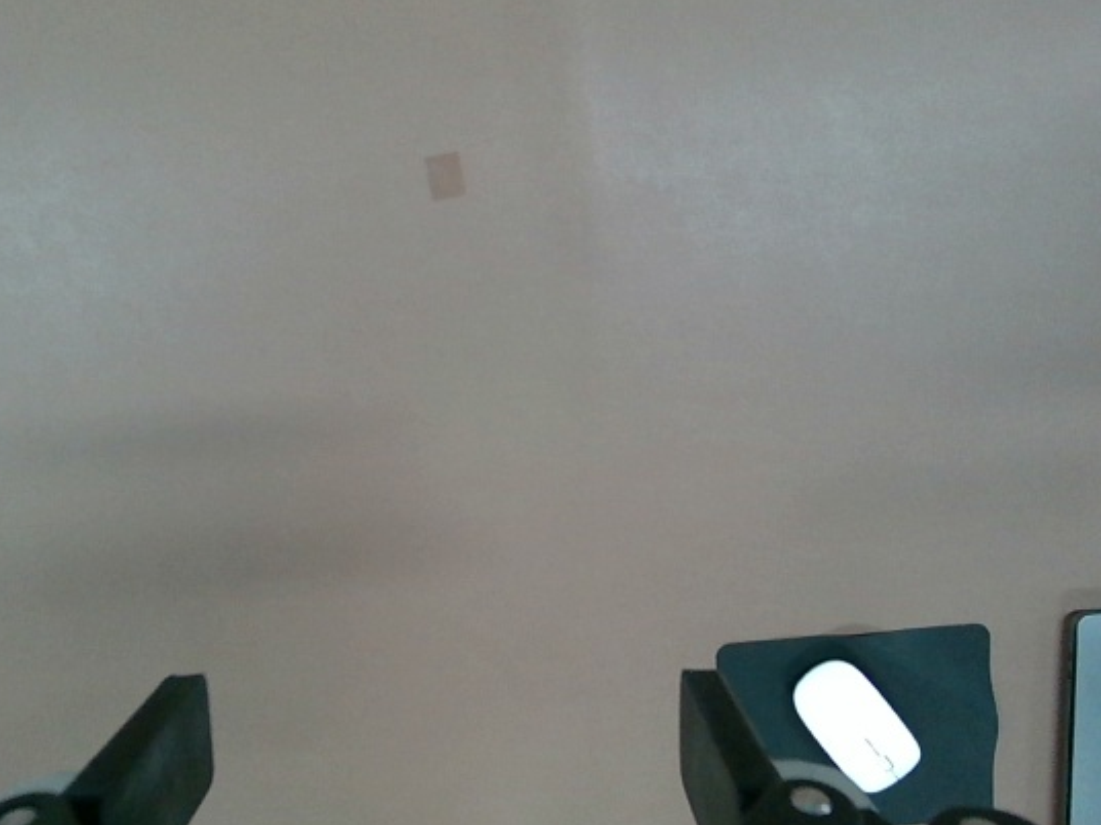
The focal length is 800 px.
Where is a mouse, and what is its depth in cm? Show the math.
Position in the image: (847, 715)
Edge pixels: (809, 670), (899, 779)
Span in the image = √((899 − 809)² + (779 − 670)²) = 141 px
Real span ≈ 10.8 cm
Depth = focal length × real span ÷ span in the image = 800 × 10.8 ÷ 141 = 61.3 cm
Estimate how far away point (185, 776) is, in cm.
13.8
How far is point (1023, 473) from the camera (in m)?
0.573
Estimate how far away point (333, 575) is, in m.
0.583
